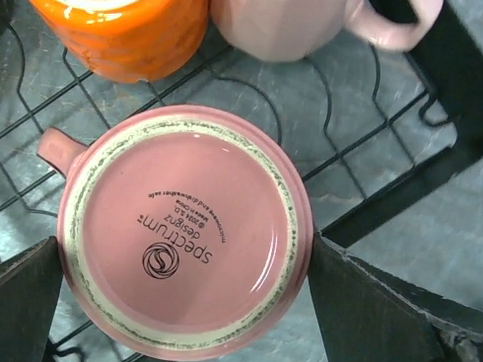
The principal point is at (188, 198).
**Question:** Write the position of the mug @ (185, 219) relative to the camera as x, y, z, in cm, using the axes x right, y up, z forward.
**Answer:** (-0.1, -0.7, 13.6)

